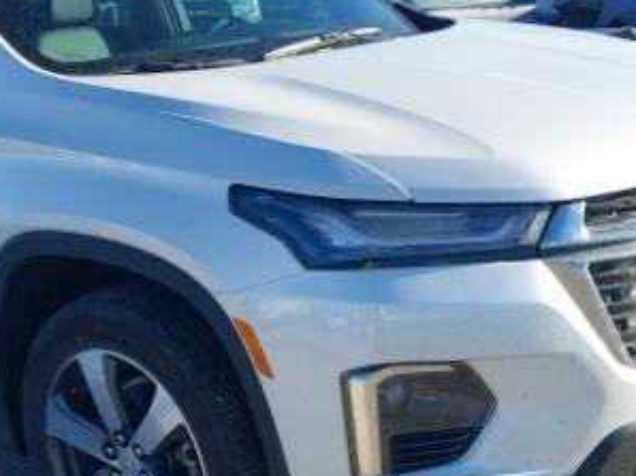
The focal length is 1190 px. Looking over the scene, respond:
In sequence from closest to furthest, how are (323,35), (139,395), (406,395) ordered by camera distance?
(406,395), (139,395), (323,35)

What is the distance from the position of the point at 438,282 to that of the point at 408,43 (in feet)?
4.55

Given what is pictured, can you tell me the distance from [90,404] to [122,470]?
22 centimetres

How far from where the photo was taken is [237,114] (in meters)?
2.62

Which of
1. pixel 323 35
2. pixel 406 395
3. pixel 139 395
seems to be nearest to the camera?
pixel 406 395

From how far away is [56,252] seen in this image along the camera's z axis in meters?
2.88

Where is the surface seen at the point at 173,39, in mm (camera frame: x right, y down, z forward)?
(-414, -568, 3405)

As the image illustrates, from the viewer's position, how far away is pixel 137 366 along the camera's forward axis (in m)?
2.77

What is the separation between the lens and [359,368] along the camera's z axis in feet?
7.78

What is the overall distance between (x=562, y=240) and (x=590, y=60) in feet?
3.42

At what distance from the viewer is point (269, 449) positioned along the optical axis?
255 centimetres

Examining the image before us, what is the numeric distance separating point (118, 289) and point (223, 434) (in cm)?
48

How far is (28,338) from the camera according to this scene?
322 centimetres

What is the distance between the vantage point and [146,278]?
282 centimetres

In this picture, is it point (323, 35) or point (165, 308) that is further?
point (323, 35)

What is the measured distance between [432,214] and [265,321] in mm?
401

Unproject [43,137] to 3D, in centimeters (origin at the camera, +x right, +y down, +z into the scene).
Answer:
(-68, -25, 291)

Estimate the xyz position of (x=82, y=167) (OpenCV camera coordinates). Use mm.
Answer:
(-562, -168, 2805)

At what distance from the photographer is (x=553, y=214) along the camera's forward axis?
2.41 m

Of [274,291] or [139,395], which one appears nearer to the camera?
[274,291]

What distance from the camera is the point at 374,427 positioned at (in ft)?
7.90

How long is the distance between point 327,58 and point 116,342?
40.4 inches
